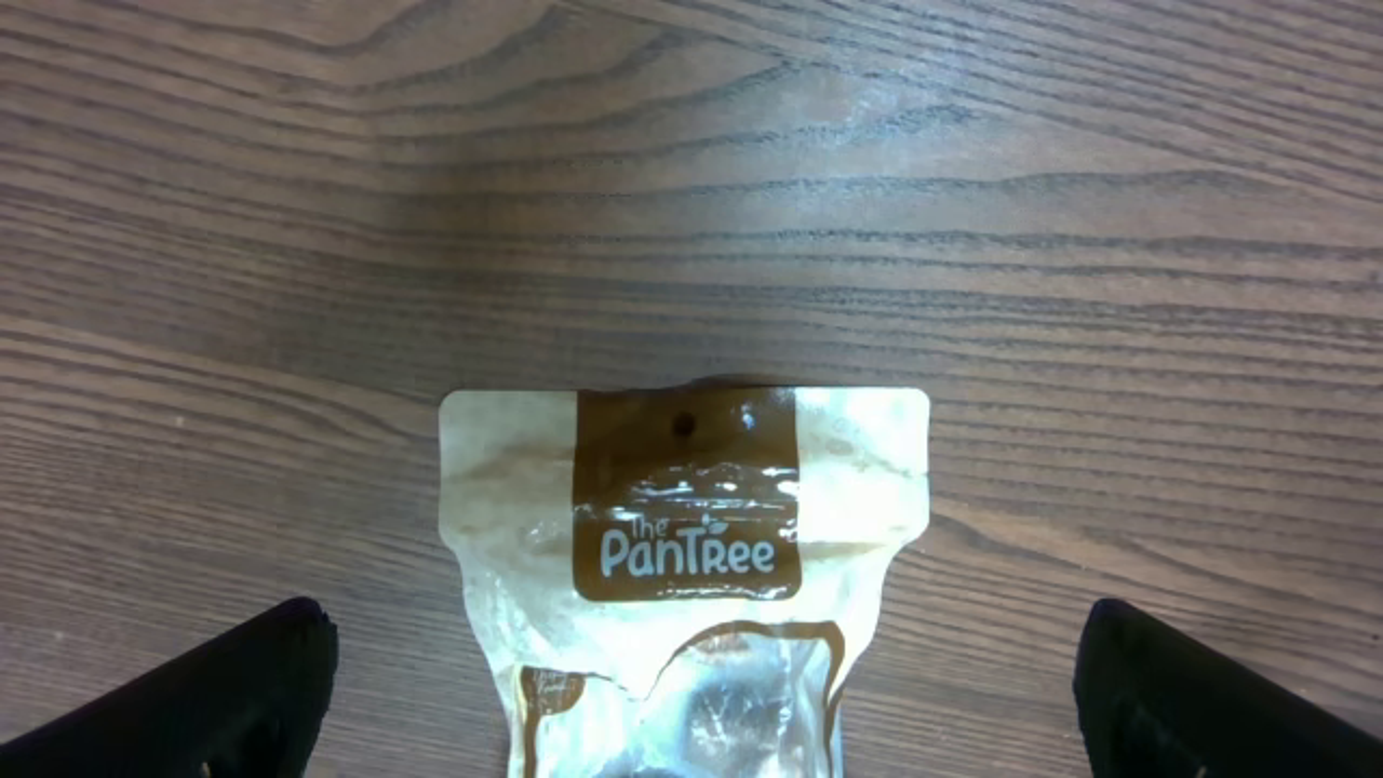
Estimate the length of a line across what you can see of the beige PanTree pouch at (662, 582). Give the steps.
True size ≈ 13.8 cm
Opposite edges: (463, 582), (882, 582)
Size in pixels = 882 - 463 = 419 px
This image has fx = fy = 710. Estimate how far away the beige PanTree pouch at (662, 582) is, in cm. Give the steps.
Depth = focal length · true size / size in pixels = 710 · 13.8 / 419 = 23.4 cm
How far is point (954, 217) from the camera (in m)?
0.210
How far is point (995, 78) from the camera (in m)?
0.198
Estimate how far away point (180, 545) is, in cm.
24.2
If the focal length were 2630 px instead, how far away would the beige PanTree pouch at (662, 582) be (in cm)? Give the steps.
Depth = focal length · true size / size in pixels = 2630 · 13.8 / 419 = 86.6 cm
